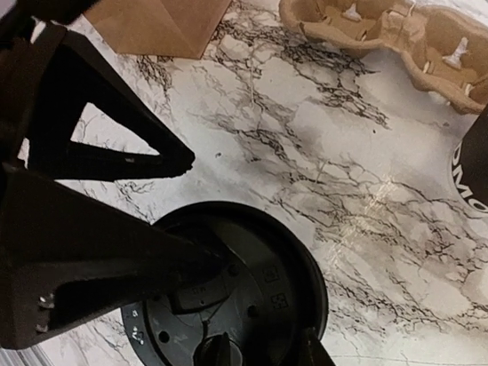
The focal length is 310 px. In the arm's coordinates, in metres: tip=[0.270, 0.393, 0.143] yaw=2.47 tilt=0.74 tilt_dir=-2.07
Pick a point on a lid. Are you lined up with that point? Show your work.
Lid: at (260, 275)
Where the gripper would land, going straight down: (268, 341)
Offset right in the picture ≈ -0.002 m
Offset up in the picture ≈ 0.025 m
Picture right, in the arm's axes = (cos(yaw), sin(yaw)) = (cos(2.47), sin(2.47)) = (-0.783, 0.622)
Picture up, in the arm's axes = (-sin(yaw), cos(yaw)) = (-0.622, -0.783)
Move = offset right * picture right + offset up * picture up = -0.002 * (-0.783, 0.622) + 0.025 * (-0.622, -0.783) = (-0.014, -0.021) m
Target = tip + move = (0.270, 0.393) + (-0.014, -0.021) = (0.256, 0.372) m
Length of the move = sqrt((-0.014)^2 + (-0.021)^2) = 0.025 m
Lined up (within 0.02 m)? 0.025 >= 0.02, so no
